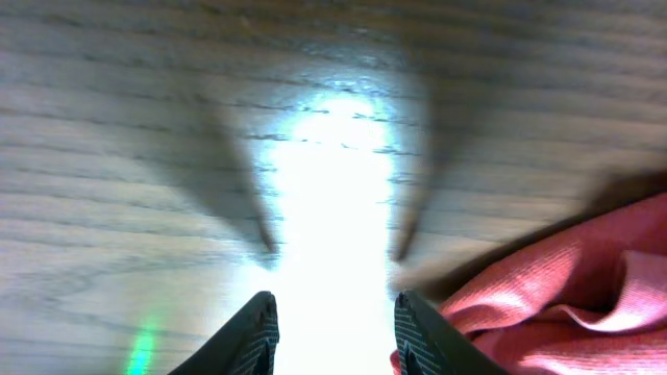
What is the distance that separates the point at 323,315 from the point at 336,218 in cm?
5.7

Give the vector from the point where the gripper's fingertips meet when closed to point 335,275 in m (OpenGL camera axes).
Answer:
(0.001, 0.007, -0.008)

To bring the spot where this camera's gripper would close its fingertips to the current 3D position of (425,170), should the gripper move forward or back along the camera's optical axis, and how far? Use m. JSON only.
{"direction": "back", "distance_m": 0.023}

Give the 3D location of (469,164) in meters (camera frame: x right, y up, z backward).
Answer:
(0.028, 0.005, -0.071)

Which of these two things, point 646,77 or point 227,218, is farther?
point 227,218

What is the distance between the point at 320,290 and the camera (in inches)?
4.33

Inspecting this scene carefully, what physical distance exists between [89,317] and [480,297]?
131 millimetres

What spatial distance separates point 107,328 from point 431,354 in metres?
0.124

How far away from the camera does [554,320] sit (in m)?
0.100

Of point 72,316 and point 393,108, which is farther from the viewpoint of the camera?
point 72,316

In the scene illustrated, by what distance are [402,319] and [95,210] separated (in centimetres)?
7.8

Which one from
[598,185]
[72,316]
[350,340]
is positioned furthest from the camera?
[350,340]

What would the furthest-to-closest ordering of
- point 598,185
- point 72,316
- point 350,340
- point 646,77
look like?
point 350,340 > point 72,316 > point 598,185 > point 646,77

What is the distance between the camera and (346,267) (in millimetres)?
100

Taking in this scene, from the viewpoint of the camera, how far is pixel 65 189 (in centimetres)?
7.2

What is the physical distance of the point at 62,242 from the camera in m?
0.086

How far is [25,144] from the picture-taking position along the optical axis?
63 mm

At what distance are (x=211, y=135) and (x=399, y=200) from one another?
0.043 meters

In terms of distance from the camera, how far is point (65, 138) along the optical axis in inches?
2.45

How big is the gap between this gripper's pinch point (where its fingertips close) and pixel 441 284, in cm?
3.9

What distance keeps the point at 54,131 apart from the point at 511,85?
0.082 m

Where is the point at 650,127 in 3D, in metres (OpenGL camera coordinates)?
(0.062, 0.012, -0.066)

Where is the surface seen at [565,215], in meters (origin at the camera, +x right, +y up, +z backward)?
(0.059, -0.007, -0.086)

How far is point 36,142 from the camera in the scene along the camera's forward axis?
6.3 centimetres

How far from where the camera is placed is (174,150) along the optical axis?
0.065 metres

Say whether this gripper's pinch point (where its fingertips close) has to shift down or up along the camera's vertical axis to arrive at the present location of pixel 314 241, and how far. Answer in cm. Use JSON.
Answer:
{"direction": "up", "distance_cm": 2.0}
